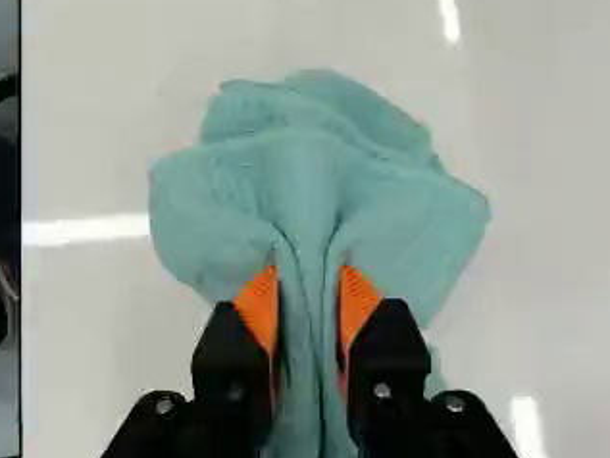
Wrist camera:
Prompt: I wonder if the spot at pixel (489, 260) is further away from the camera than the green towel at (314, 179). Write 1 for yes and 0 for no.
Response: 1

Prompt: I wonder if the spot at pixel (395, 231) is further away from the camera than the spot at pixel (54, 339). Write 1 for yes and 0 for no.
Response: 0

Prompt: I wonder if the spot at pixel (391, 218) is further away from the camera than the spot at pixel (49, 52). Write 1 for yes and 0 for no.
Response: 0

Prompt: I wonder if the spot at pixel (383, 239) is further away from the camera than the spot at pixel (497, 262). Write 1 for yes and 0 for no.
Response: 0

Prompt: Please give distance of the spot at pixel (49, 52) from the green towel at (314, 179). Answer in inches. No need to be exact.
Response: 10 inches

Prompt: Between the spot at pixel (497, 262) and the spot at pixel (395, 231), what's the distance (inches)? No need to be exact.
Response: 6 inches

